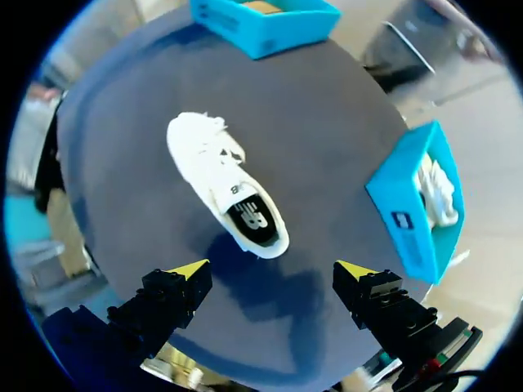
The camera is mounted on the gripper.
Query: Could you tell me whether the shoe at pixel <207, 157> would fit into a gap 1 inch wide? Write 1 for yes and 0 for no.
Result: 0
